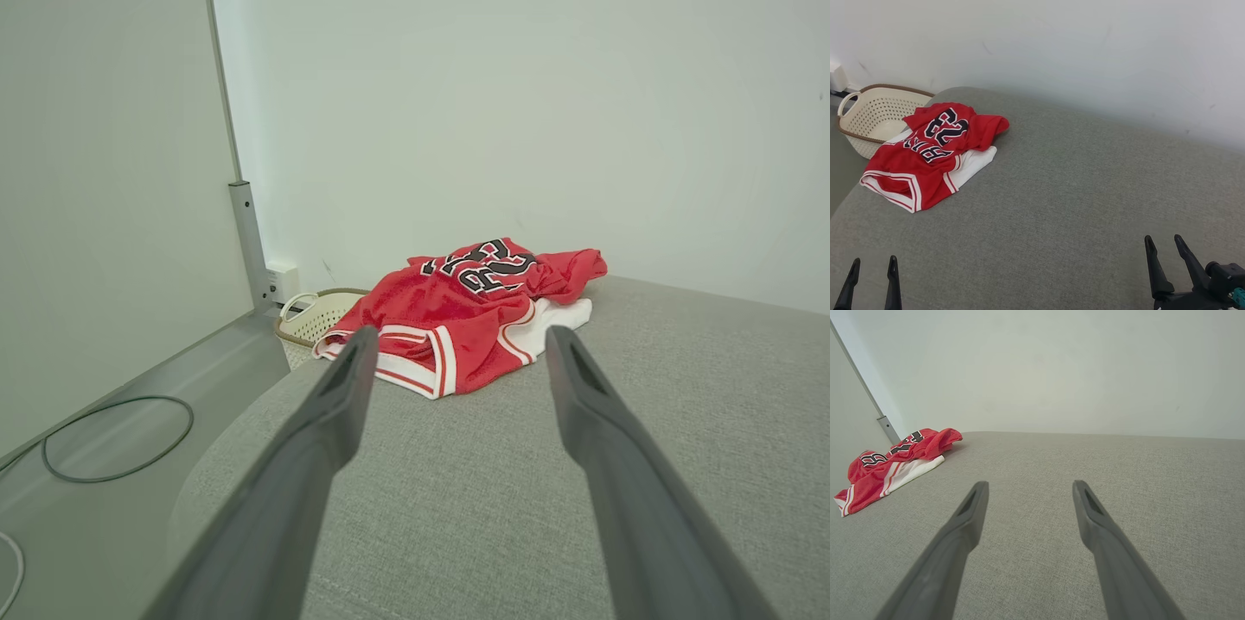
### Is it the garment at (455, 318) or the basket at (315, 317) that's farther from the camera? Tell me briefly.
It's the basket.

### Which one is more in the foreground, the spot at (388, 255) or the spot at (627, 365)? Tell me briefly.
The spot at (627, 365).

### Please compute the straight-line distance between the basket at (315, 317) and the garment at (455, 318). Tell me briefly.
It comes to 679 mm.

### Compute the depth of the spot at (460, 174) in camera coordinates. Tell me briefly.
Approximately 746 mm.

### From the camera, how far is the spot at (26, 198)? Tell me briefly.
Somewhere near 622 mm.

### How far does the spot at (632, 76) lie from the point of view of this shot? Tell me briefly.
Its depth is about 564 mm.

